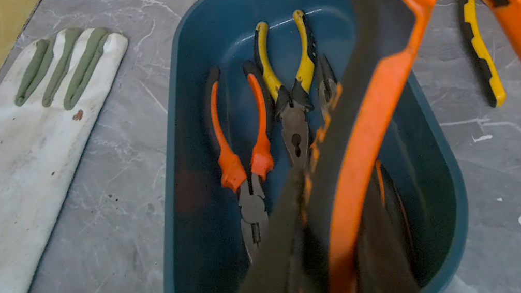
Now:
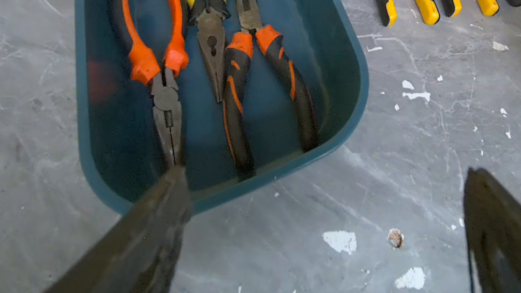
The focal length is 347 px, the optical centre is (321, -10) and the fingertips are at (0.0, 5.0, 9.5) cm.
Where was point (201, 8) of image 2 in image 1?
[285, 102]
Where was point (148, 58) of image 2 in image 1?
[234, 165]
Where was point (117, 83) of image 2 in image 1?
[208, 192]
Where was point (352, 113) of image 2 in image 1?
[451, 243]
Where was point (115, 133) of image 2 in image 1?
[202, 255]
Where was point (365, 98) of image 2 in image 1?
[464, 219]
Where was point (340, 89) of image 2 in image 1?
[439, 196]
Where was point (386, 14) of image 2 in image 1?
[491, 93]
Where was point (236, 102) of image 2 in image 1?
[319, 215]
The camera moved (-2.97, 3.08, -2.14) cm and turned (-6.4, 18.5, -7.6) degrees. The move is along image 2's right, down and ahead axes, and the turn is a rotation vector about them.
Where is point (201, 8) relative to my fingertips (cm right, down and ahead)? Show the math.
Match in image 1: (285, 102)
Lens distortion: small
Without the rotation = (285, 102) rotated by (6.4, -18.5, 7.6) degrees = (153, 55)
Shift in x = 153 − 201 = -48 px
Pixels from centre = 153 − 321 = -168 px
Depth = (focal length × move right − pixels from centre × move ahead) ÷ shift = (347 × (-2.97) − (-168) × (-2.14)) ÷ (-48) = (-1030.59 − 359.52) ÷ (-48) = -1390.11 ÷ (-48) = 29.0 cm
Right of the camera = (x − centre x) × depth ÷ focal length = (201 − 321) × 29.0 ÷ 347 = -10.0 cm
Down from the camera = (y − centre y) × depth ÷ focal length = (8 − (-10)) × 29.0 ÷ 347 = 1.5 cm
From the fingertips = (right, down, depth) − fingertips = (-10.0, 1.5, 29.0) − (0.0, 5.0, 9.5) = (-10.0, -3.5, 19.5) cm
Between the fingers? no
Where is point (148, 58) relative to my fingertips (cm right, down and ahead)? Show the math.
Match in image 1: (234, 165)
Lens distortion: small
Without the rotation = (234, 165) rotated by (6.4, -18.5, 7.6) degrees = (84, 120)
Shift in x = 84 − 148 = -64 px
Pixels from centre = 84 − 321 = -237 px
Depth = (focal length × move right − pixels from centre × move ahead) ÷ shift = (347 × (-2.97) − (-237) × (-2.14)) ÷ (-64) = (-1030.59 − 507.18) ÷ (-64) = -1537.77 ÷ (-64) = 24.0 cm
Right of the camera ≈ -12.0 cm
Down from the camera ≈ 4.4 cm
From the fingertips = (right, down, depth) − fingertips = (-12.0, 4.4, 24.0) − (0.0, 5.0, 9.5) = (-12.0, -0.6, 14.5) cm
Between the fingers? no
